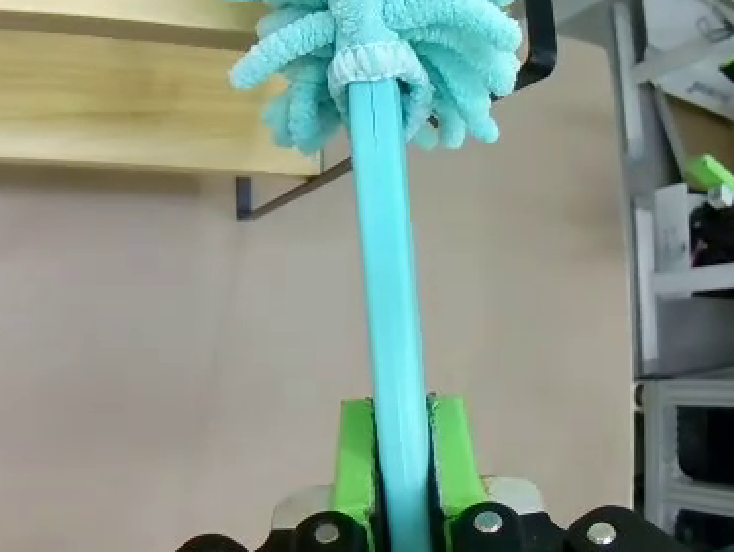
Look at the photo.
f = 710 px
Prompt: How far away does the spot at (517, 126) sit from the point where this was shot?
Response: ~66.6 cm

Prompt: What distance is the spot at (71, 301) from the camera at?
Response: ~48.2 cm

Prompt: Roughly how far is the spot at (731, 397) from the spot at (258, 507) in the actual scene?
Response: ~149.9 cm

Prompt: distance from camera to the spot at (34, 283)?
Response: ~47.1 cm

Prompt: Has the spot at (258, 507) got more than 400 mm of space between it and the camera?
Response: Yes

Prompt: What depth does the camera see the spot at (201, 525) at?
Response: ~51.3 cm

